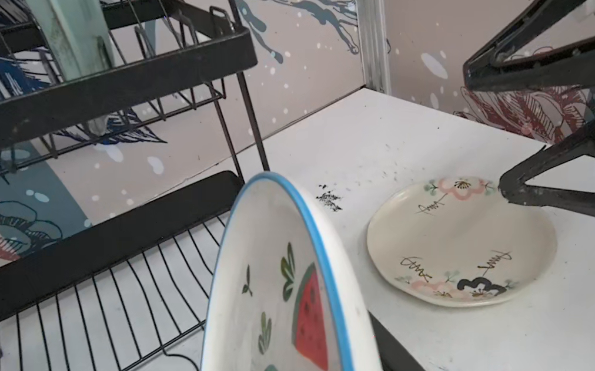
From the camera's viewpoint, the farther of pixel (x=160, y=59) and pixel (x=385, y=178) is pixel (x=385, y=178).
Of pixel (x=219, y=168) and pixel (x=243, y=230), the one farther from the camera is pixel (x=219, y=168).
Relative to the camera, pixel (x=515, y=30) sits at a depth of 16.7 cm.
Pixel (x=385, y=178) and pixel (x=219, y=168) are 28.6 cm apart.
